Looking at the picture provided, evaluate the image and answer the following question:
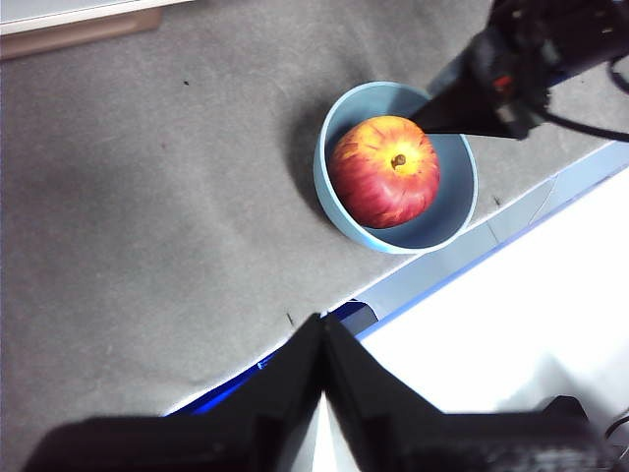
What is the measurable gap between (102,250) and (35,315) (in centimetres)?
4.8

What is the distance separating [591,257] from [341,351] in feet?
1.347

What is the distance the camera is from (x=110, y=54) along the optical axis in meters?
0.289

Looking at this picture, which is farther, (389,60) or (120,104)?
(389,60)

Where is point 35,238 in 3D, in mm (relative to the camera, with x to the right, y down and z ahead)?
(-160, 1, 251)

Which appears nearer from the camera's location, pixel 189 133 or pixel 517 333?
pixel 189 133

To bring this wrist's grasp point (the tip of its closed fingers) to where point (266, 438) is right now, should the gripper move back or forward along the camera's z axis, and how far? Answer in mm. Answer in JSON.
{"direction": "back", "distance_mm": 60}

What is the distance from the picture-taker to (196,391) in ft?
0.873

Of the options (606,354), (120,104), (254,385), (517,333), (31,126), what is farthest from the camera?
(606,354)

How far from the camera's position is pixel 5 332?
23.6 centimetres

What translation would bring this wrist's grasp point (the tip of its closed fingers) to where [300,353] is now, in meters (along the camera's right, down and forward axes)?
(-0.006, -0.003, -0.021)

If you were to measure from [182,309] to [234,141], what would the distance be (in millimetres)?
119

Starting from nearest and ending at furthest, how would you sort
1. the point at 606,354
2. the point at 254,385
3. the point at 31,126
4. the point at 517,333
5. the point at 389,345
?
the point at 254,385 < the point at 31,126 < the point at 389,345 < the point at 517,333 < the point at 606,354

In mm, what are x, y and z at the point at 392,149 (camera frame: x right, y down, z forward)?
(44, -54, 278)

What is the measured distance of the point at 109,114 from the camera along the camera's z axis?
28.1 cm

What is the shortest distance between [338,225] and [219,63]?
14.5 cm

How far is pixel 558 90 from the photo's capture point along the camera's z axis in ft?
1.517

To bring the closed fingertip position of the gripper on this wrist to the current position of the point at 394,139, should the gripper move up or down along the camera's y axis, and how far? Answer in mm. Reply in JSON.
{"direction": "up", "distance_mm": 91}

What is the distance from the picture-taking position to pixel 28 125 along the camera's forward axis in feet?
0.859

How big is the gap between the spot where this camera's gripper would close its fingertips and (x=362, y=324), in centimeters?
20.4

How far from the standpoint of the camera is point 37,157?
260 millimetres

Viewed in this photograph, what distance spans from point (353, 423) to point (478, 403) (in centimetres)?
30.0

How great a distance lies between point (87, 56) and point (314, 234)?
185 mm

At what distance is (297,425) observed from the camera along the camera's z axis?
0.086 meters

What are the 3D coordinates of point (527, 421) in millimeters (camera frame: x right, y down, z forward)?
(25, 23, 55)

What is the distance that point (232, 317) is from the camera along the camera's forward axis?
28.4 centimetres

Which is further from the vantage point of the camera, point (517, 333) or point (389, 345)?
point (517, 333)
